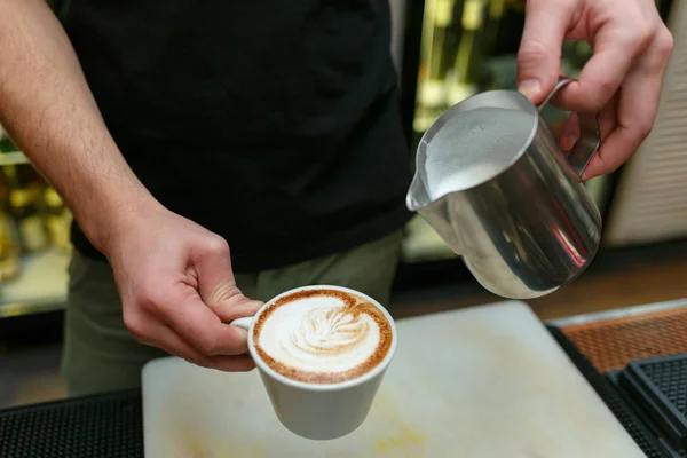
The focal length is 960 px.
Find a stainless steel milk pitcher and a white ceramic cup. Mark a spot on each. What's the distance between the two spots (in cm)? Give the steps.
Stainless steel milk pitcher: pixel (507, 192), depth: about 49.6 cm
White ceramic cup: pixel (316, 397), depth: about 51.1 cm
Gap across the image: about 14.8 cm
Depth gap = 51.1 - 49.6 = 1.5 cm
Straight-line distance = sqrt(gap across the image^2 + depth gap^2) = sqrt(14.8^2 + 1.5^2) = 14.9 cm
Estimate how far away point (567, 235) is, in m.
0.53
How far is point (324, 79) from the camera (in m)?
0.66
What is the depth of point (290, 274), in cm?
70.0
